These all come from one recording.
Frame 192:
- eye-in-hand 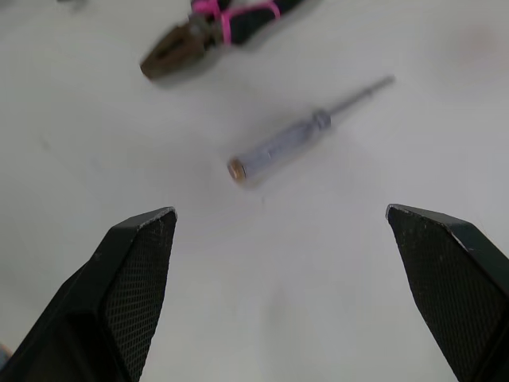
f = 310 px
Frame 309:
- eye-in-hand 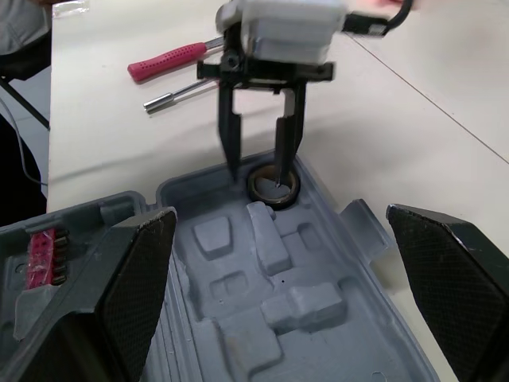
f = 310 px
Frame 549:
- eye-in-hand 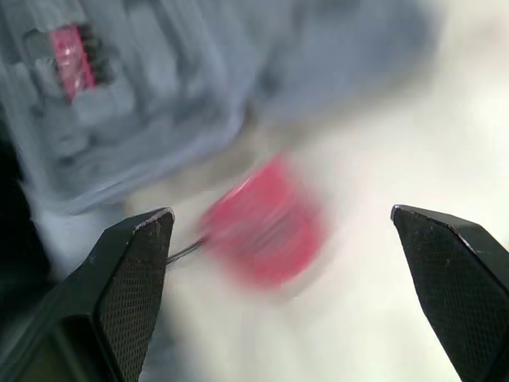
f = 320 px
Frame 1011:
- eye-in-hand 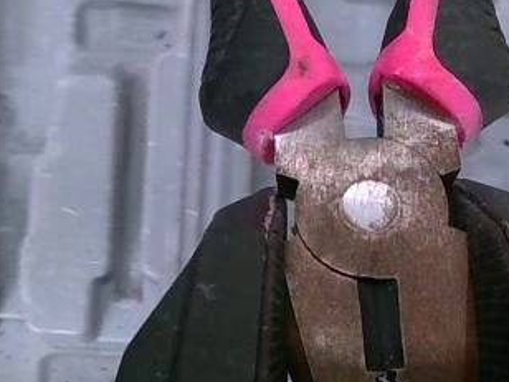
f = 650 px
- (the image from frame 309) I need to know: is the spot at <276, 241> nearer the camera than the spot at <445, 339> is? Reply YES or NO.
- NO
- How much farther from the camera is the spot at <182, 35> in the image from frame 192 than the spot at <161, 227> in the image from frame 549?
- 10.0 cm
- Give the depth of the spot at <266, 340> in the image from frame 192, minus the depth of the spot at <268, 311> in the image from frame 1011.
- 7.8 cm
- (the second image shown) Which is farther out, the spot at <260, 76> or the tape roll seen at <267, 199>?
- The tape roll seen at <267, 199>
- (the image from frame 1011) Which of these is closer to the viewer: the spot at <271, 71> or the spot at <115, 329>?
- The spot at <271, 71>
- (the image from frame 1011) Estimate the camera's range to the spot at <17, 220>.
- Roughly 16.3 cm
